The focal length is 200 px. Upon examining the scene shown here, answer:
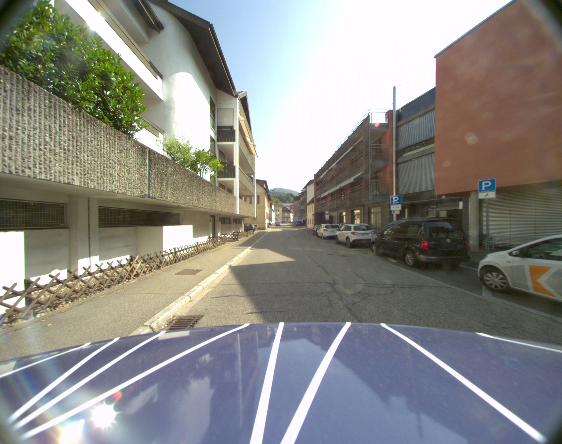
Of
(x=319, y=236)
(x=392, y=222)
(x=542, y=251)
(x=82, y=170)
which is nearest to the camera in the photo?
(x=82, y=170)

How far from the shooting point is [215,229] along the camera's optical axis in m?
15.0

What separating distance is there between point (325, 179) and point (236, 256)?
2941 centimetres

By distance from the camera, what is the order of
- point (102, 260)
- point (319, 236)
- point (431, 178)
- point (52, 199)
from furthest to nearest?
1. point (319, 236)
2. point (431, 178)
3. point (102, 260)
4. point (52, 199)

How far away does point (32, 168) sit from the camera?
2.78 metres

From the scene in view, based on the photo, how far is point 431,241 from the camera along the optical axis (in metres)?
6.65

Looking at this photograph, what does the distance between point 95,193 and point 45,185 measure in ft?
2.53

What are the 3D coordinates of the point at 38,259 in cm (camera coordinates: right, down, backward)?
(-524, 76, -425)

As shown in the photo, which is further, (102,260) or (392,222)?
(392,222)

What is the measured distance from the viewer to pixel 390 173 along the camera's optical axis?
15896 millimetres

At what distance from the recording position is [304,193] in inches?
2354

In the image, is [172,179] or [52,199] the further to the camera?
[172,179]

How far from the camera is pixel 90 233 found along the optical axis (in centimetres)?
515

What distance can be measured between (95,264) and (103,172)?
3040 millimetres

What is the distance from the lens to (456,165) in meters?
9.84

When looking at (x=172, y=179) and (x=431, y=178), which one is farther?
(x=431, y=178)

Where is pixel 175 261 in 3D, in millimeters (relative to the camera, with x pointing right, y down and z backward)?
(-4191, 1473, -7769)

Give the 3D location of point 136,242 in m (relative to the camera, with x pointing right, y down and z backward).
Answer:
(-5.08, 0.65, -6.91)

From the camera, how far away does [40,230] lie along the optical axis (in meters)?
4.50

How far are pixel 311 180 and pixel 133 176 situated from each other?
51535 millimetres

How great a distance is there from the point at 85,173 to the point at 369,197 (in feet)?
53.9

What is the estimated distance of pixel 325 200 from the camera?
36382mm

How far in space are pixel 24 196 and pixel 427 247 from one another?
1024cm
